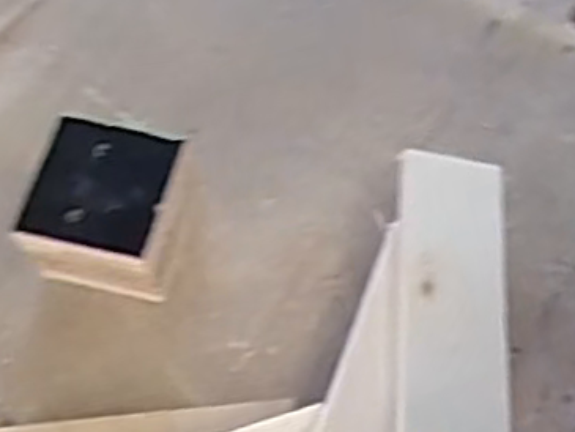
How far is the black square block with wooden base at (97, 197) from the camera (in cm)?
69.9
